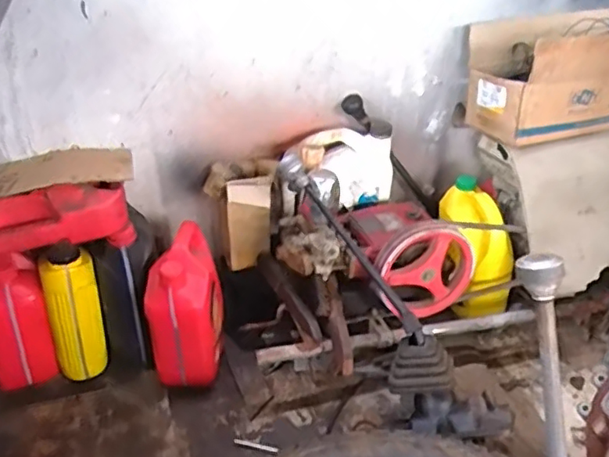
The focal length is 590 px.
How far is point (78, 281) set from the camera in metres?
1.060

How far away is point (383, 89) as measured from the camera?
3.973ft

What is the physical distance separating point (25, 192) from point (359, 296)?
0.613 metres

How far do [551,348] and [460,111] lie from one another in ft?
2.624

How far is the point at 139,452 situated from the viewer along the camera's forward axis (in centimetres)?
105.8

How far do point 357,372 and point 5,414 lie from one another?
26.30 inches

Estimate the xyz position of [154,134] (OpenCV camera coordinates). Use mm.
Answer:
(-287, -179, 1128)

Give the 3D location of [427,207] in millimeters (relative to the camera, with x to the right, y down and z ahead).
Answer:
(287, -49, 1402)

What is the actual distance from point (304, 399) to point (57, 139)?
67.4cm

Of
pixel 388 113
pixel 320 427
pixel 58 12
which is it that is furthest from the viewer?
pixel 388 113

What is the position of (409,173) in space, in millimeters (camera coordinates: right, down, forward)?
(238, -126, 1360)

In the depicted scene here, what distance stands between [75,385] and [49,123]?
50.8 cm

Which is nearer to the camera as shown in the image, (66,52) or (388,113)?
(66,52)

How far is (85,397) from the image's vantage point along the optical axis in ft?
3.763

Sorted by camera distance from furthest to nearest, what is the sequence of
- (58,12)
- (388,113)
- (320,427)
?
(388,113) → (320,427) → (58,12)

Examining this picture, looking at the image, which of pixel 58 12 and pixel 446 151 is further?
pixel 446 151

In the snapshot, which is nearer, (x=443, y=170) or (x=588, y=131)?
(x=588, y=131)

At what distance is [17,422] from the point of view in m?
1.085

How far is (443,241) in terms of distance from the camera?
1062 mm

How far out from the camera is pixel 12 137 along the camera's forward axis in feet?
3.471

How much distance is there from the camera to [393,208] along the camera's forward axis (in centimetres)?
122.2

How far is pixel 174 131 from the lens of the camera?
3.724 ft

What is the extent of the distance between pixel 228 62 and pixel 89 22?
248 mm
